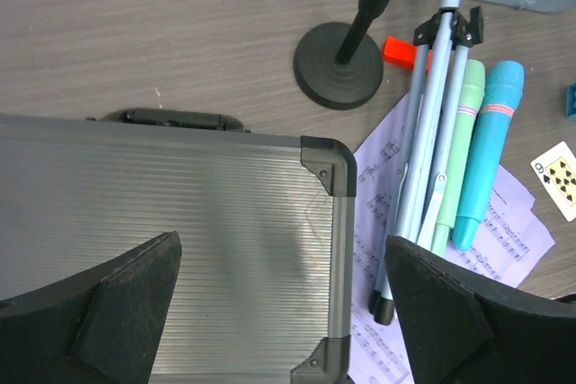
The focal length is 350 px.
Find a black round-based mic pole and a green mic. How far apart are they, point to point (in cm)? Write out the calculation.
Black round-based mic pole: pixel (336, 61), depth ≈ 40.5 cm
Green mic: pixel (475, 72), depth ≈ 40.4 cm
Gap in the image plane ≈ 16.2 cm
Depth gap = 40.5 − 40.4 = 0.1 cm
Total distance = √(gap in the image plane² + depth gap²) = √(16.2² + 0.1²) = 16.2 cm
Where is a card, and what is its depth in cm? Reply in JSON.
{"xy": [572, 190], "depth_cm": 44.5}
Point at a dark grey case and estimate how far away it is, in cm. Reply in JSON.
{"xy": [57, 182], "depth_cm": 25.7}
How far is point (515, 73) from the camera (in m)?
0.409
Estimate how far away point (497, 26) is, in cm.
47.0
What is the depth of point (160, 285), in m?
0.126
